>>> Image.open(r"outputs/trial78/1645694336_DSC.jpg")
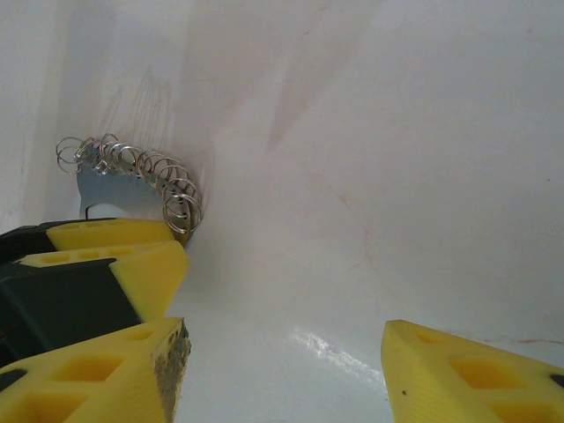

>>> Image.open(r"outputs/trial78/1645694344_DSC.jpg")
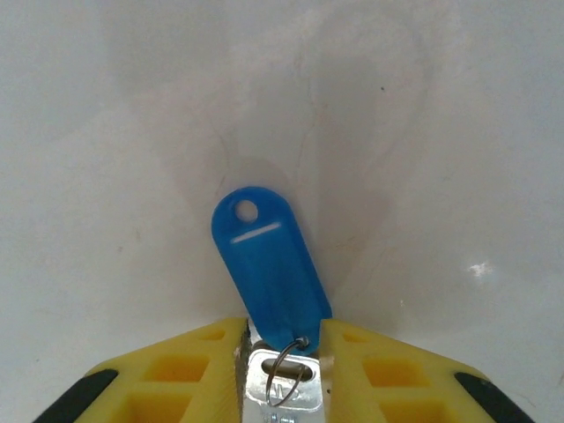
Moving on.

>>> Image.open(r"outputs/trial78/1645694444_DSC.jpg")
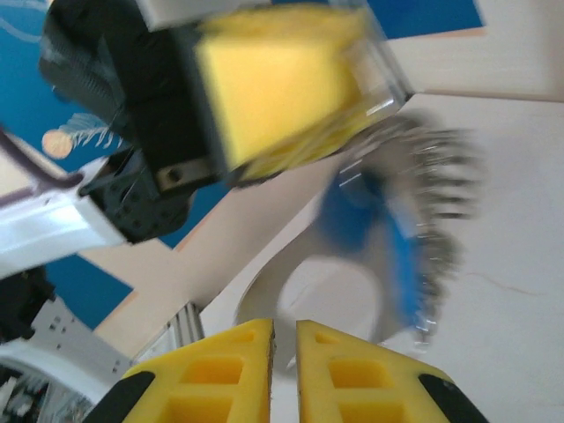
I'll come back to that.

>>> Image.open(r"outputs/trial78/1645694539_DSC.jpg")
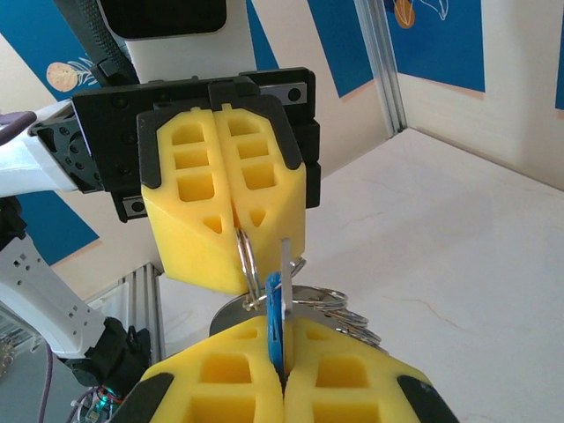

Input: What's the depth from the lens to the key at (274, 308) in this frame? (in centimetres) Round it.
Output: 7 cm
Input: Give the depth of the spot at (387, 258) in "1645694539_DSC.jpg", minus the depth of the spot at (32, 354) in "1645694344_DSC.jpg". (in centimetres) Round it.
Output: 47 cm
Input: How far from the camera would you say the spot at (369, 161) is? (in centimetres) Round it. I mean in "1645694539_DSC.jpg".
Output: 81 cm
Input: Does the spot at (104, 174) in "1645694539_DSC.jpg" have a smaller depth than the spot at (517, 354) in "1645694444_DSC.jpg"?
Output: yes
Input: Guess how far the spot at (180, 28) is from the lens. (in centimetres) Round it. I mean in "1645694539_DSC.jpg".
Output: 13 cm
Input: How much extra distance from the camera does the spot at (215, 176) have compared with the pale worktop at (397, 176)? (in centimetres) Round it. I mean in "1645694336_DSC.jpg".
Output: 6 cm
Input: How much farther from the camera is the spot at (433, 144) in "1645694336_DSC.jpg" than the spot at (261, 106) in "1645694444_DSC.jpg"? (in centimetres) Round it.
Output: 4 cm
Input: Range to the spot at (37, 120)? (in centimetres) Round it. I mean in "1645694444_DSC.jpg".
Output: 61 cm
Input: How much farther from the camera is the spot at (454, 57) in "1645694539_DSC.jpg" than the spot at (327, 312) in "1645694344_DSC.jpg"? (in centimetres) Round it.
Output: 53 cm
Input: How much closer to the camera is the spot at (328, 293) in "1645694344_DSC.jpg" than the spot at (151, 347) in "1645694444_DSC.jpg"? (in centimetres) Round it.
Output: 72 cm
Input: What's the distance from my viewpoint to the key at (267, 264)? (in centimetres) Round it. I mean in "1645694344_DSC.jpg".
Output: 9 cm
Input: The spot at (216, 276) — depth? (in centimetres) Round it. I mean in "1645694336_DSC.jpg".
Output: 19 cm
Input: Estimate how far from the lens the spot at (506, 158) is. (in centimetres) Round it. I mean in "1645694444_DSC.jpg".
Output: 51 cm
